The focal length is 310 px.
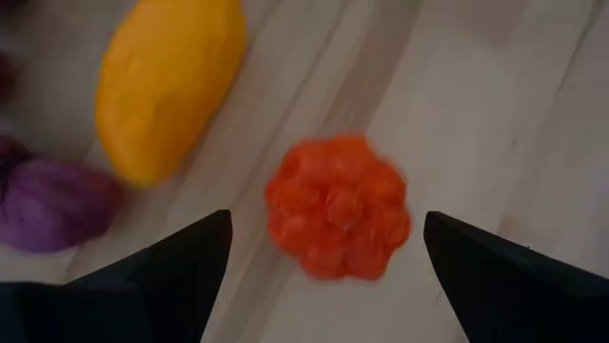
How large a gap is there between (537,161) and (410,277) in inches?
4.84

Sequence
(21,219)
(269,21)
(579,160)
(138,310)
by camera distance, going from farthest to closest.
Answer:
1. (579,160)
2. (269,21)
3. (21,219)
4. (138,310)

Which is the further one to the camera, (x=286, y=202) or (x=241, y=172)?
(x=241, y=172)

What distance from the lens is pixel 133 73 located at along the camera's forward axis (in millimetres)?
137

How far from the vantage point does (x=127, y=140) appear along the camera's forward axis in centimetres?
13.7

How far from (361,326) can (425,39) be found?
0.20m

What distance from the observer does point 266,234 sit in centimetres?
18.8

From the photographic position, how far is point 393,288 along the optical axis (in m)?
0.20

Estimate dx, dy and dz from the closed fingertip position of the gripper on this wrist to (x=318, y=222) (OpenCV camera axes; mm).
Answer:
(-5, 2, 26)

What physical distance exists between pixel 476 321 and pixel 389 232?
0.06 metres

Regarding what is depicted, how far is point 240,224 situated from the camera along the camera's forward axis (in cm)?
18.7

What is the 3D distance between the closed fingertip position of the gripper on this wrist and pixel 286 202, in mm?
33

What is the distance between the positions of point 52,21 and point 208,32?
0.11 m

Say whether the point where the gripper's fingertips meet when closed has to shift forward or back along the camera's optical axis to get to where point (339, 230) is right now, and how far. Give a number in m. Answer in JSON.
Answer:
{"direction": "forward", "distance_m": 0.026}

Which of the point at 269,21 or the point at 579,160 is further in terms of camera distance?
the point at 579,160

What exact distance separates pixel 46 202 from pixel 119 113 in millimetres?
49

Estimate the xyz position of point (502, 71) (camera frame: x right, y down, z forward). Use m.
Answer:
(0.139, -0.073, 0.217)

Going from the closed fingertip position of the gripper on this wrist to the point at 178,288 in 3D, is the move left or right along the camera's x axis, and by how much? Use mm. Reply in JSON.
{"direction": "left", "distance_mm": 39}

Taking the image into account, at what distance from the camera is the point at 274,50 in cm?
19.7

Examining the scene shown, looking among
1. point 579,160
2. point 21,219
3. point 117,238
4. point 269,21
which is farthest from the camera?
point 579,160

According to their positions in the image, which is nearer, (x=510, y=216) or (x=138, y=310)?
(x=138, y=310)

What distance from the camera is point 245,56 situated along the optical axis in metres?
0.20

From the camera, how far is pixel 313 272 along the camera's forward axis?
14.0 centimetres

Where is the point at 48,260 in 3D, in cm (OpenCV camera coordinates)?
(-14.6, 4.9, 17.2)

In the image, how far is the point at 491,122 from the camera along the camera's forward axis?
0.21 meters

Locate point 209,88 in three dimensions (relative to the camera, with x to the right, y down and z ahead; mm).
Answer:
(-48, -42, 152)

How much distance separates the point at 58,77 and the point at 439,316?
0.28 metres
